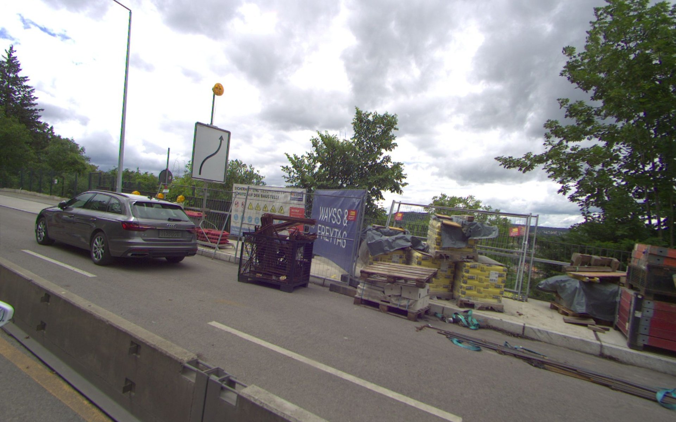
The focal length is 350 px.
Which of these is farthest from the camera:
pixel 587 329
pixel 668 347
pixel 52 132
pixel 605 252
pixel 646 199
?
pixel 52 132

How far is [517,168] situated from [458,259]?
4.81m

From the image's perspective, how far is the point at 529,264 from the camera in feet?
25.9

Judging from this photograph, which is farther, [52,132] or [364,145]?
[52,132]

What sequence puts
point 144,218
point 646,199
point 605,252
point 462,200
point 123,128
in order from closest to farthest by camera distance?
1. point 144,218
2. point 605,252
3. point 646,199
4. point 123,128
5. point 462,200

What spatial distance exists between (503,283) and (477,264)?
581 millimetres

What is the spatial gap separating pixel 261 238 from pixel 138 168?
29.4 meters

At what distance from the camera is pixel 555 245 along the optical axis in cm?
988

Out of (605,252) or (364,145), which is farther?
(364,145)

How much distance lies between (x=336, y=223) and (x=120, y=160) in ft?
47.1

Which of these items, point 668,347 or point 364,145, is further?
point 364,145

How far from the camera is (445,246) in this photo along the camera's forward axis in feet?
20.9

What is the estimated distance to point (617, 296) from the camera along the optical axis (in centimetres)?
620

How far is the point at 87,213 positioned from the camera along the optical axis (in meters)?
7.25

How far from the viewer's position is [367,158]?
41.7 feet

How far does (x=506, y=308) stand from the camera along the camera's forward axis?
6.66m

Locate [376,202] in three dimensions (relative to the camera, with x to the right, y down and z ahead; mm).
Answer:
(1417, -656, 13250)

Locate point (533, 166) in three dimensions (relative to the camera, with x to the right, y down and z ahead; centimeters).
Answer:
(516, -138, 925)

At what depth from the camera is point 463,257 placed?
6.53 m

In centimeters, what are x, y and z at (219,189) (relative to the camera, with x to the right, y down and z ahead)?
(-1080, -271, 3139)

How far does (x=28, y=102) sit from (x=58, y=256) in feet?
190

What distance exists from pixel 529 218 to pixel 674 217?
131 inches

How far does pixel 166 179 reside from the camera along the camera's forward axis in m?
13.1
